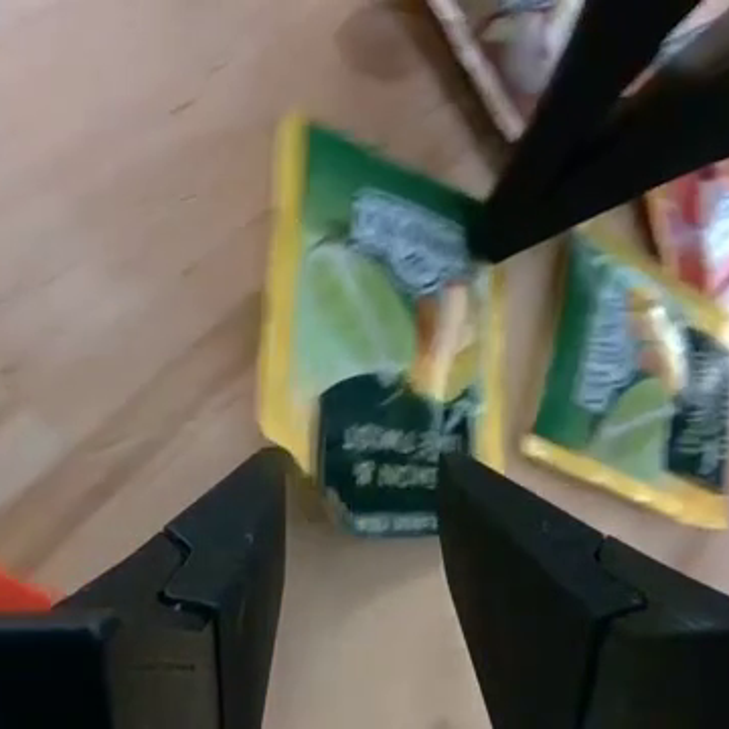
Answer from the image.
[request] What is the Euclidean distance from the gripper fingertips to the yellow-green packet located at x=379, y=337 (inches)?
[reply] Roughly 1.3in.
